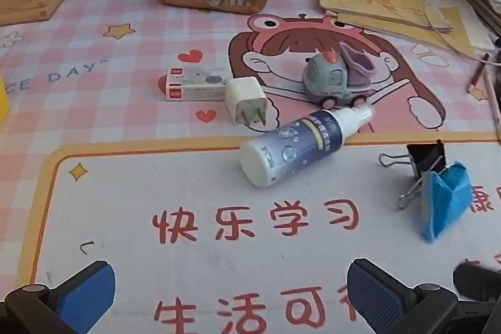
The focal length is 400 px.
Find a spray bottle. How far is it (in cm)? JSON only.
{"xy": [299, 144], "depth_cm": 26.5}
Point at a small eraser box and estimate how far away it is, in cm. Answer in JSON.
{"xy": [191, 85], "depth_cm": 32.5}
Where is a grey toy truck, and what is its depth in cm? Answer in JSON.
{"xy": [331, 80], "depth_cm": 31.8}
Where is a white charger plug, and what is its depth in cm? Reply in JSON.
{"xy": [245, 101], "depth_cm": 30.2}
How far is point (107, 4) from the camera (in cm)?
46.2
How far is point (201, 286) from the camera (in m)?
0.23
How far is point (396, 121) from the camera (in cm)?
33.3
